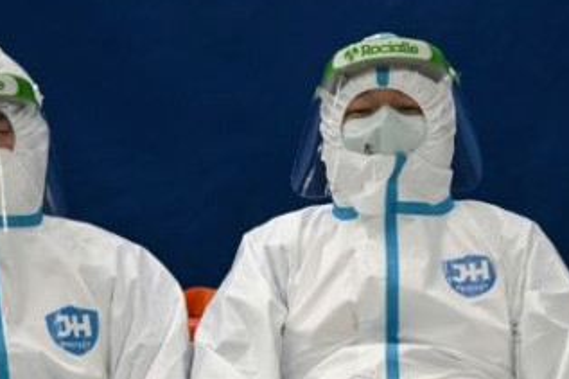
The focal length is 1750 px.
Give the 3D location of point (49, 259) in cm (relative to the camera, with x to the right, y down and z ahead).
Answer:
(-52, 16, 388)

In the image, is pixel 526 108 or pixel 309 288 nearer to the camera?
pixel 309 288

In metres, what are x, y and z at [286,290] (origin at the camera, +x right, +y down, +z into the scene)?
(0.00, 0.23, 3.95)

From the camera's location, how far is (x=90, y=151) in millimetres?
4827

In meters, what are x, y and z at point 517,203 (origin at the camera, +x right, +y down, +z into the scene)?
(0.64, 0.04, 4.86)

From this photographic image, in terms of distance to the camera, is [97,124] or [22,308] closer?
[22,308]

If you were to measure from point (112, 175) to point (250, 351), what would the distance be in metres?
1.22

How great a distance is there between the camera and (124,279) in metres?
3.88

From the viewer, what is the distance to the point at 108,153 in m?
4.83

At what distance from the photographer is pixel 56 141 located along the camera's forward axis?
481 cm

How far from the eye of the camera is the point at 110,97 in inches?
190

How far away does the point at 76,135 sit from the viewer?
15.8ft

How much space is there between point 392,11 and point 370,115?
0.93 meters

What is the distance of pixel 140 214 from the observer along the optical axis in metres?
4.84

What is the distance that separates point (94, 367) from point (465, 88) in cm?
156

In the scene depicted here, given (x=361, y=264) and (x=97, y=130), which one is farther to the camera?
(x=97, y=130)

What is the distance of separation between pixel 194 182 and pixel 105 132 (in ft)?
0.93

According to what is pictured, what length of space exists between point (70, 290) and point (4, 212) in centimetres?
23

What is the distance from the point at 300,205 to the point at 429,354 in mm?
1174

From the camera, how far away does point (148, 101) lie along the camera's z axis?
191 inches

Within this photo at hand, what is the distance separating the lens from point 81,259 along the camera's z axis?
3.90 m
